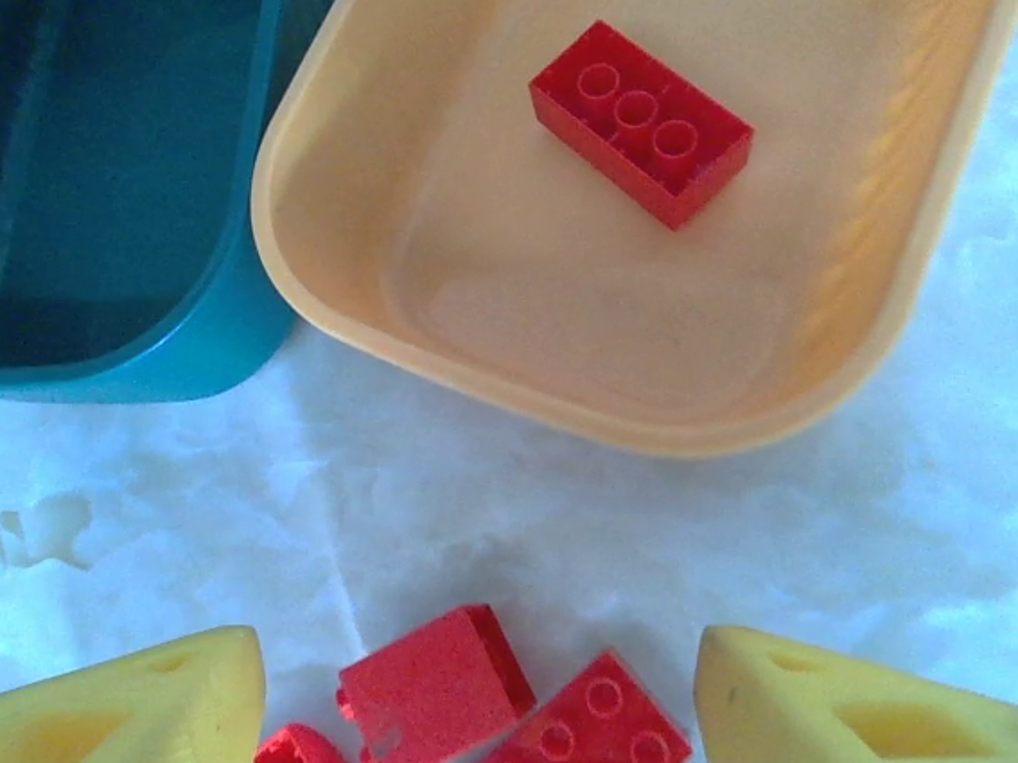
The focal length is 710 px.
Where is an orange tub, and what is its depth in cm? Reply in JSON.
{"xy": [584, 300], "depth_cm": 22.4}
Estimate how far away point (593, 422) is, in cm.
15.0
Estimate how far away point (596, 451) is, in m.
0.215
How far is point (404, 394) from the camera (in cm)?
23.4
